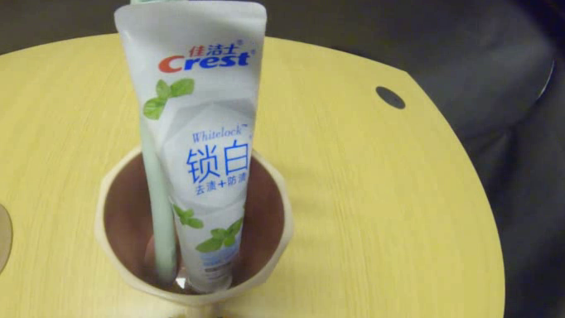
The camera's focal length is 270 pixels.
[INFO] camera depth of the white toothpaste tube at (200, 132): 2.9 in.
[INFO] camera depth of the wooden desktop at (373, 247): 8.3 in.
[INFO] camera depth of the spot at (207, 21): 2.3 in.
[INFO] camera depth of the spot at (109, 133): 8.2 in.
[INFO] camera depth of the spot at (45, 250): 4.9 in.
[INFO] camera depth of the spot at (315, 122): 11.4 in.
